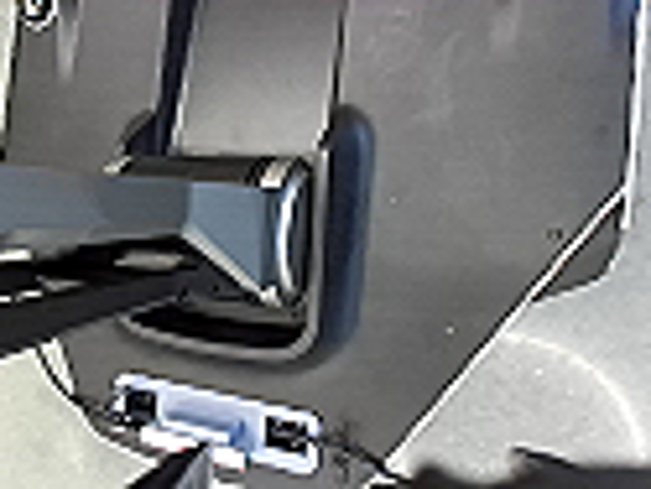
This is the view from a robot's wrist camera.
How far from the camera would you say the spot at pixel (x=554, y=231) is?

0.365 metres

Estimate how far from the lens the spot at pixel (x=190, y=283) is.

0.290 metres

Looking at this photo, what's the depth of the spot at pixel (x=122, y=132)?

0.480 metres

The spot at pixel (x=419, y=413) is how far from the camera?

0.380 metres

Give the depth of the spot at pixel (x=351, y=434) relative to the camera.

0.397 metres

